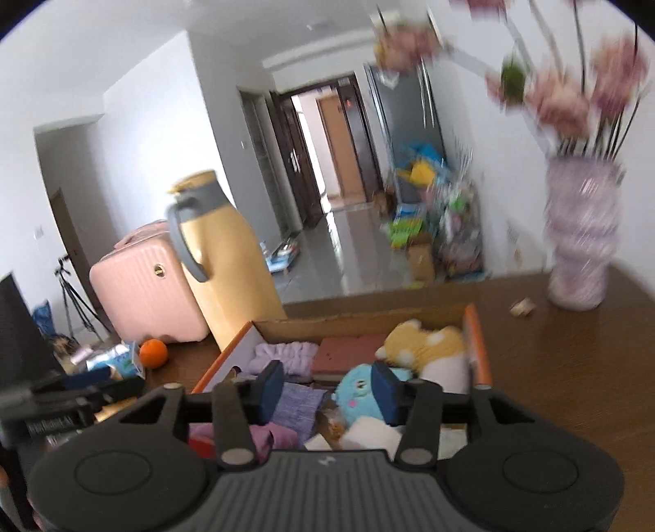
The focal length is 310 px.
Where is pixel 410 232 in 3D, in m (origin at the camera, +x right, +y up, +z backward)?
(0.719, 0.530, -2.566)

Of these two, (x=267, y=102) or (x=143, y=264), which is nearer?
(x=143, y=264)

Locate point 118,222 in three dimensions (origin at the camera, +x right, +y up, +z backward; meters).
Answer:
(-2.540, 0.853, -2.979)

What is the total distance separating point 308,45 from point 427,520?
190.46 inches

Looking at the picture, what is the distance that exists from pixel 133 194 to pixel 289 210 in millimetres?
2061

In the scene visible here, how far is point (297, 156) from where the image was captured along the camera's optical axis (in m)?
4.108

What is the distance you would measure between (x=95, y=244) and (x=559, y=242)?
4543 millimetres

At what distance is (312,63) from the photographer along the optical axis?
360.5 cm

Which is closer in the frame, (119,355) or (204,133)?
(119,355)

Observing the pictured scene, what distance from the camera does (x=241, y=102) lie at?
2.915 meters

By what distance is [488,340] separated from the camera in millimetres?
390

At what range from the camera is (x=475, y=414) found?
3.11 inches

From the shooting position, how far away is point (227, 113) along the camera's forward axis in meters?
2.610

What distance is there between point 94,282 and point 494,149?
65.25 inches

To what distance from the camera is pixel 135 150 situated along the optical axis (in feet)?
8.237

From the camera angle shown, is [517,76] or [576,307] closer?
[517,76]

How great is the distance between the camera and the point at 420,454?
0.061m
